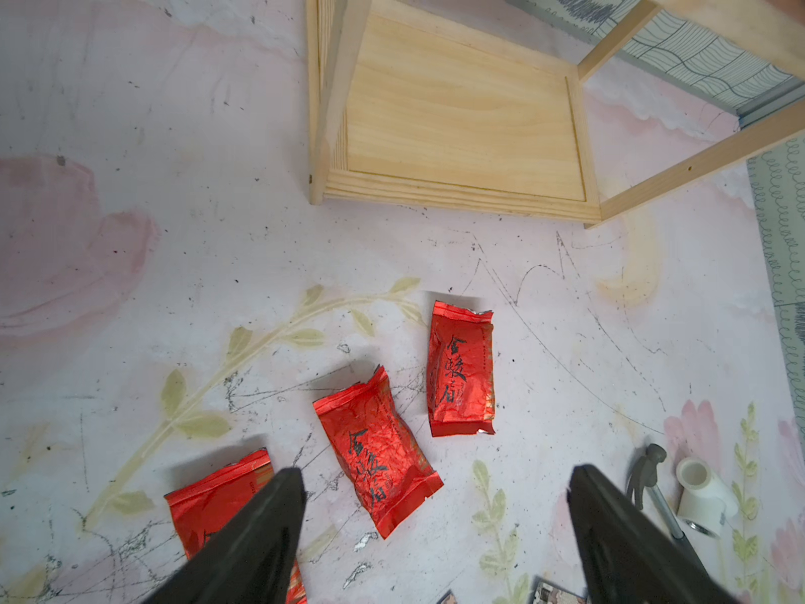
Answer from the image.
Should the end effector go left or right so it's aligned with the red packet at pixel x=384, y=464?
left
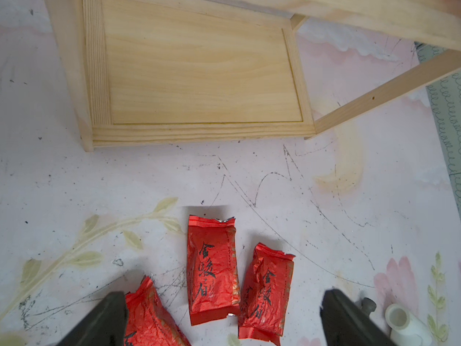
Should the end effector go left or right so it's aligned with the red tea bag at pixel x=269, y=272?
right
